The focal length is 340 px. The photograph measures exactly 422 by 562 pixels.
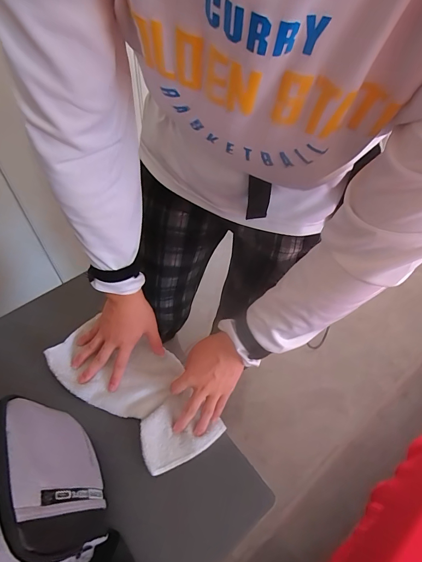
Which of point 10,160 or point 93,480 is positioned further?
point 10,160

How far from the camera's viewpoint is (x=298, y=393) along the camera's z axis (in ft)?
3.84

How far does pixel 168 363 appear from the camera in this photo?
0.59 meters

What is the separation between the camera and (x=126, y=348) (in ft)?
1.82

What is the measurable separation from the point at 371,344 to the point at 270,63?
1.26 metres

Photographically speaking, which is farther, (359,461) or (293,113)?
(359,461)

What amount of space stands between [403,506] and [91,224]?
771 mm

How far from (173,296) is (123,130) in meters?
0.51

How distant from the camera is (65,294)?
710 millimetres

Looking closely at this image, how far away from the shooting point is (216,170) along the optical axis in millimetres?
488

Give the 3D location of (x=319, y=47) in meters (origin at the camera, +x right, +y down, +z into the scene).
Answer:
(0.070, -0.152, 0.220)

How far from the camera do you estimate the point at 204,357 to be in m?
0.49

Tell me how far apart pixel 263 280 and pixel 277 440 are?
0.67 m

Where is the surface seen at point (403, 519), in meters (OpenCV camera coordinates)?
(0.358, 0.446, 0.633)

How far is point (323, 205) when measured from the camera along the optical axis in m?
0.50

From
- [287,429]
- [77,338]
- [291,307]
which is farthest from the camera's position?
[287,429]

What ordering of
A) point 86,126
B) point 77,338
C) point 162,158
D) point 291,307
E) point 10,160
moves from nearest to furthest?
point 86,126 < point 291,307 < point 162,158 < point 77,338 < point 10,160

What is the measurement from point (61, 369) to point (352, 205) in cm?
49.2

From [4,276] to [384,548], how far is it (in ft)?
3.79

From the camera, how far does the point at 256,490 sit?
0.50 m

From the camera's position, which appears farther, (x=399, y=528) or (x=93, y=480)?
(x=399, y=528)

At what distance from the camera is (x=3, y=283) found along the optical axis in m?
1.05

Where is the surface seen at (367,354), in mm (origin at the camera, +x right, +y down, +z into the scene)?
(586, 276, 1274)
